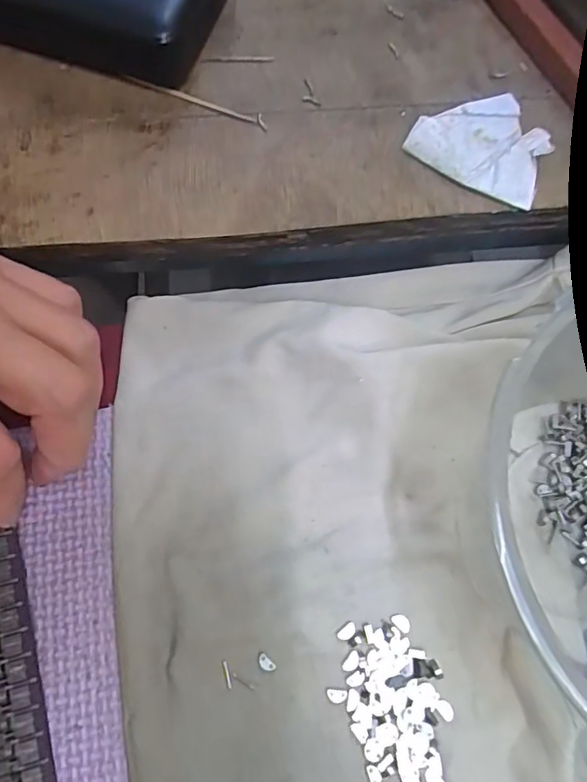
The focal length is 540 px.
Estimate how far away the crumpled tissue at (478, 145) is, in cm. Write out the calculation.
Edges: (404, 140), (535, 196)
True size ≈ 5.5 cm
Size in pixels = √((535 − 404)² + (196 − 140)²) = 142 px
Distance from the camera = focal length × true size ÷ size in pixels = 540 × 5.5 ÷ 142 = 20.9 cm
